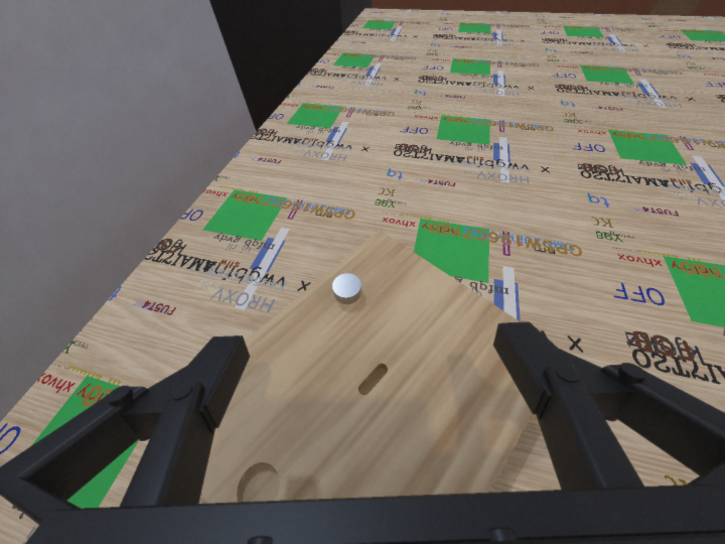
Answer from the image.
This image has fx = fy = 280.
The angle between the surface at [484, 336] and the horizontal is 0 degrees.
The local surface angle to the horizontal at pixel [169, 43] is 90 degrees.
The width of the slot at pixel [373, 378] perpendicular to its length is 0.5 centimetres.
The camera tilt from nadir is 35 degrees.
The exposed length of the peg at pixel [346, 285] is 0.8 centimetres.
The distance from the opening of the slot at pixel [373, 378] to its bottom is 0.7 centimetres.
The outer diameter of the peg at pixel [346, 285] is 1.5 centimetres.
